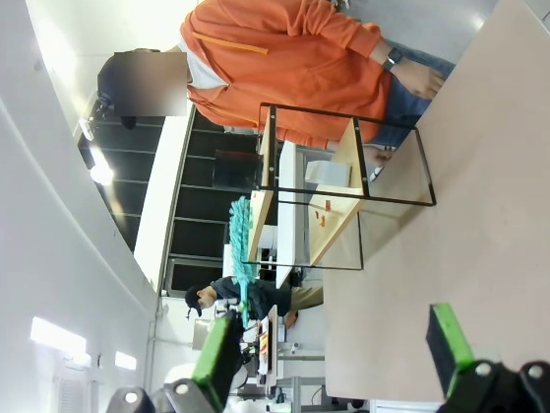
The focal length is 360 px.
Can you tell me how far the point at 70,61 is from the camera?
14.197 ft

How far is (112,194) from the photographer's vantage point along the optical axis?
581.0cm

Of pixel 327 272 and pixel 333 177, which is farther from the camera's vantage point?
pixel 327 272

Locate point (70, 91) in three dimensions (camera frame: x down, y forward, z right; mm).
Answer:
(-1743, 4535, -3097)

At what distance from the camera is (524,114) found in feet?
1.363

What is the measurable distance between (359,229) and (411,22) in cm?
217.7

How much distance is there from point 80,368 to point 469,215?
10.757 feet

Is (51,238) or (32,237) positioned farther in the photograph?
(51,238)

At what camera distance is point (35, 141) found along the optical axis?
1.894 m

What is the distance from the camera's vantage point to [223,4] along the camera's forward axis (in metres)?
0.807

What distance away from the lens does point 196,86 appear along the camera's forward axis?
3.096ft

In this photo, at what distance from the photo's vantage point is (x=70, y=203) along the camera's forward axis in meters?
2.507

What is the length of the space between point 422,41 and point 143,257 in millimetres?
5012

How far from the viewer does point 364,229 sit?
3.372ft

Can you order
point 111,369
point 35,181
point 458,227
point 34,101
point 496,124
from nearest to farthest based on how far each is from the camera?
1. point 496,124
2. point 458,227
3. point 34,101
4. point 35,181
5. point 111,369

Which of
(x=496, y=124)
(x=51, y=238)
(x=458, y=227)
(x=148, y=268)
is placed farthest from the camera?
(x=148, y=268)

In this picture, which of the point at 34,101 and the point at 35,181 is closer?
the point at 34,101

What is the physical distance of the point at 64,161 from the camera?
232.2cm

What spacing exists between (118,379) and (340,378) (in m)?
3.671

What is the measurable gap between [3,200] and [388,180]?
200.1 centimetres

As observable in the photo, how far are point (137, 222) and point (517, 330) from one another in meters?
5.965

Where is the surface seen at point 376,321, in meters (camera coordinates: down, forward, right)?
(0.302, 0.870, 0.265)

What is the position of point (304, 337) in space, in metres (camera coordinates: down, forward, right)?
(1.637, 4.216, 0.361)
